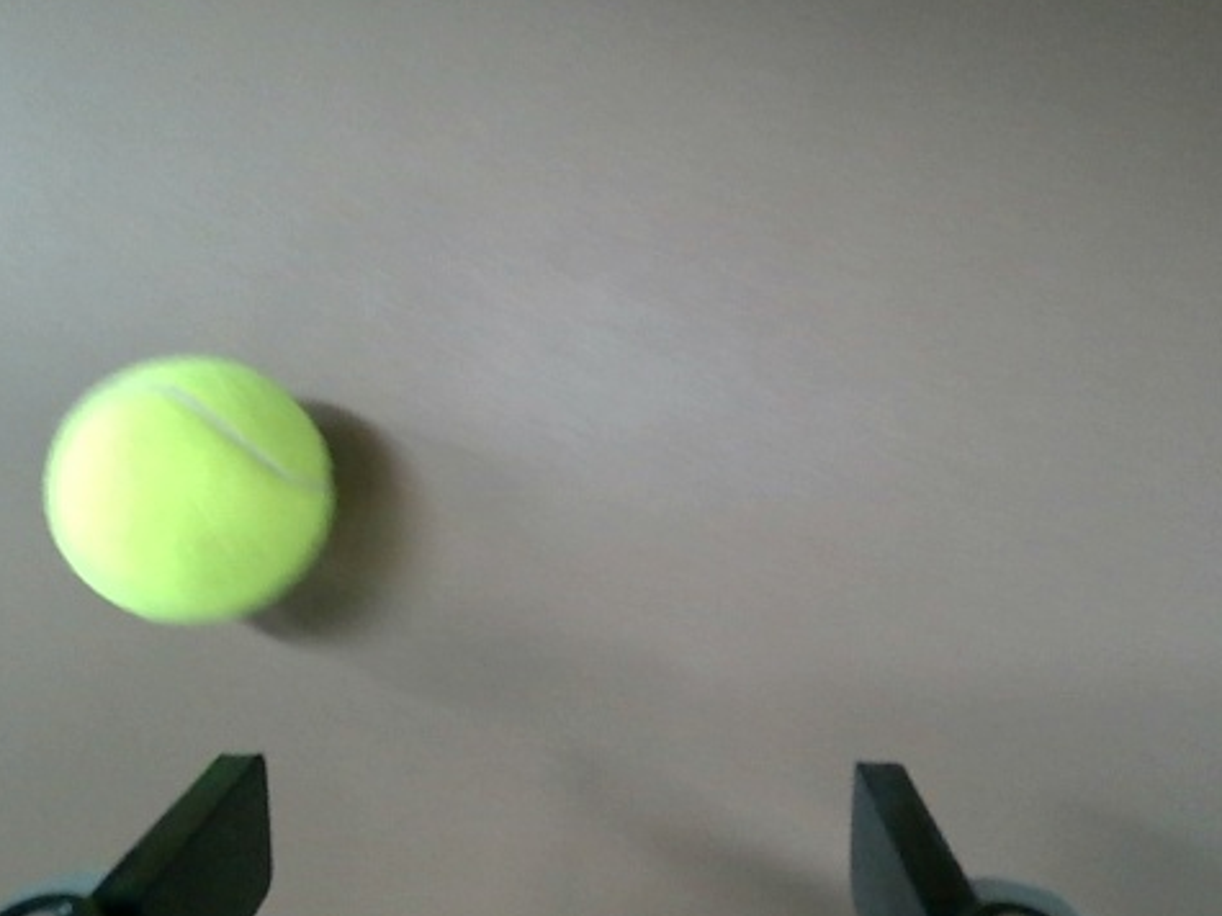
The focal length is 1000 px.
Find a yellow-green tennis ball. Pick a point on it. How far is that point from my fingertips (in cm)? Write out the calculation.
Where the fingertips would meet: pixel (568, 786), depth ~ 16.4 cm
Yellow-green tennis ball: pixel (191, 497), depth ~ 22.6 cm
Forward = object depth - fingertip depth = 22.6 - 16.4 = 6.2 cm
Right of the fingertips ~ -9.0 cm
Down from the fingertips ~ -4.3 cm
Straight-line distance = sqrt(forward**2 + right**2 + down**2) = sqrt(6.2**2 + (-9.0)**2 + (-4.3)**2) = 11.7 cm
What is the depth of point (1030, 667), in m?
0.219
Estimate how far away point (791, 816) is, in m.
0.229
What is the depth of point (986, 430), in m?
0.226
